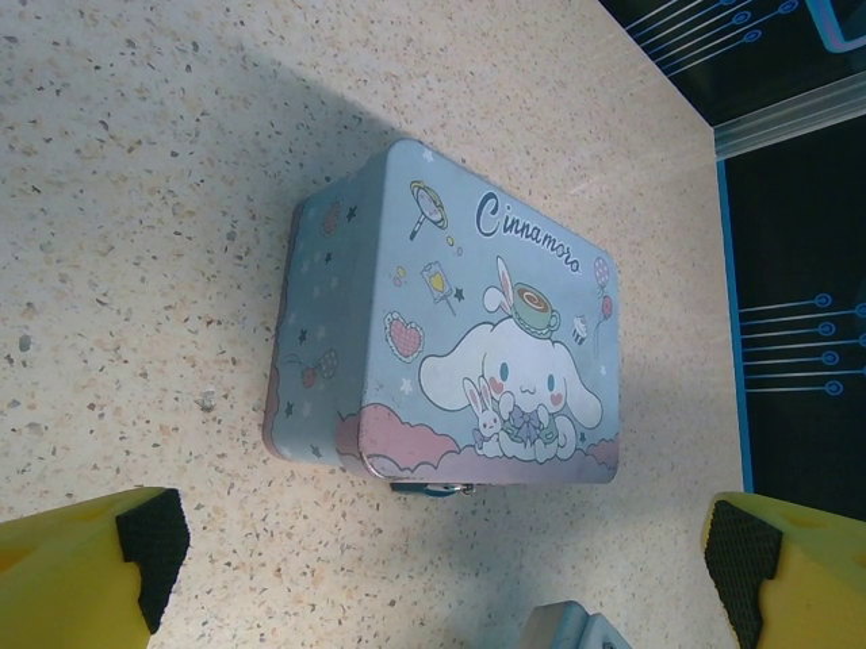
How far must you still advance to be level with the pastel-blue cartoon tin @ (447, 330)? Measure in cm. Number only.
11
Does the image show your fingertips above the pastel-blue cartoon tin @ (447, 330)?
no
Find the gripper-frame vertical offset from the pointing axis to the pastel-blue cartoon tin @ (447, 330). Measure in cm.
2 down
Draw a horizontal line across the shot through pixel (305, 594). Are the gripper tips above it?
yes
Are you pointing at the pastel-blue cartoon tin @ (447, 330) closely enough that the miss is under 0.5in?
no
